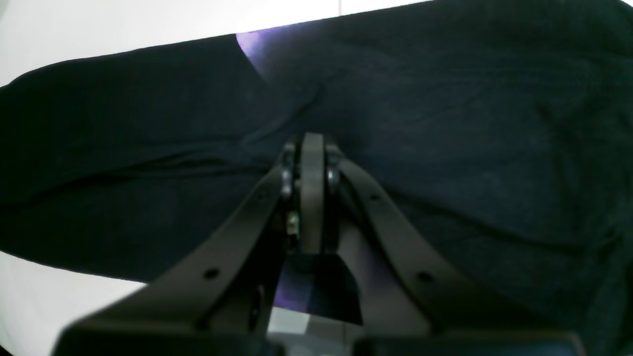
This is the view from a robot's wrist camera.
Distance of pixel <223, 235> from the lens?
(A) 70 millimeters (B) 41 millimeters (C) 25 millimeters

(A) 70 millimeters

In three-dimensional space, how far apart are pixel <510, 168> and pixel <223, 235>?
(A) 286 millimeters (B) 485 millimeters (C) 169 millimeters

(C) 169 millimeters

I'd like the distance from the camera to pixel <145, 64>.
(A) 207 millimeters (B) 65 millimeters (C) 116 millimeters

(A) 207 millimeters

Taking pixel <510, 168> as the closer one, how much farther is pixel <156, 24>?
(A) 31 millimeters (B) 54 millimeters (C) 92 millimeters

(B) 54 millimeters

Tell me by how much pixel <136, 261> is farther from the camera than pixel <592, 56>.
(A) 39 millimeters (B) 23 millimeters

(A) 39 millimeters

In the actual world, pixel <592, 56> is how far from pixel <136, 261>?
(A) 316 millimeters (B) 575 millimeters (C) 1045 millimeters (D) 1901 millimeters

(A) 316 millimeters

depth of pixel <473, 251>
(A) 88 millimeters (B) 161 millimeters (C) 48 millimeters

(B) 161 millimeters

